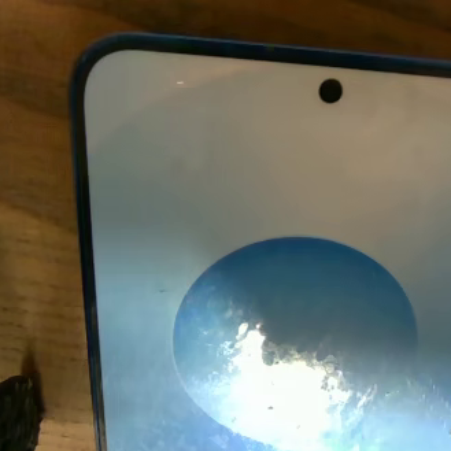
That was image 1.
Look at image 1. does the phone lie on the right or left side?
right

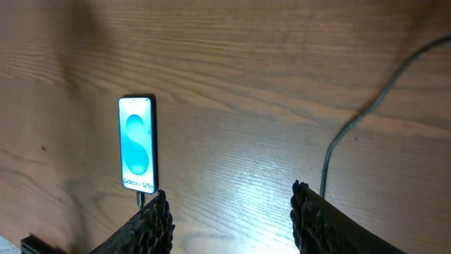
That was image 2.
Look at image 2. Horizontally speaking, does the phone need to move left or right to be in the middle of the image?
right

